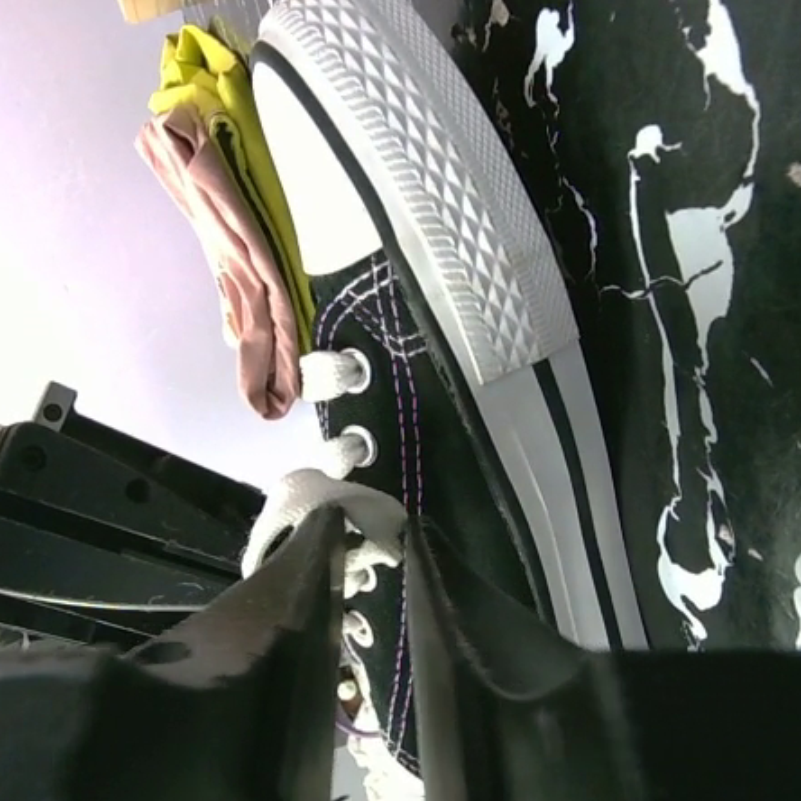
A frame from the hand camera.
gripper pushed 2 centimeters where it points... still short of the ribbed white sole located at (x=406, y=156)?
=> Yes.
